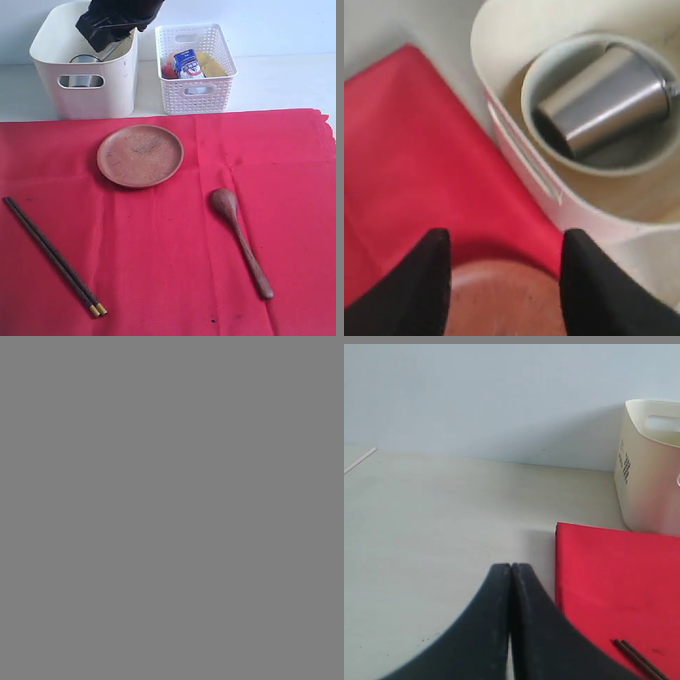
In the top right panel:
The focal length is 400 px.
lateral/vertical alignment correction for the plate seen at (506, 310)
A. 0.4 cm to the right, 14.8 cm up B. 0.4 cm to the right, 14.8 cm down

B

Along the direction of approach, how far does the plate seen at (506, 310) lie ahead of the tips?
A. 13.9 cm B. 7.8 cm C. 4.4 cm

A

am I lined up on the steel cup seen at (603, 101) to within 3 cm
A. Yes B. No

B

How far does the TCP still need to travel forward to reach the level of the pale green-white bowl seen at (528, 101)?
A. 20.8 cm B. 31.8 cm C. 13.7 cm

A

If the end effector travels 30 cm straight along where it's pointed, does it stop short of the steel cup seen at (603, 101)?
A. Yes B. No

B

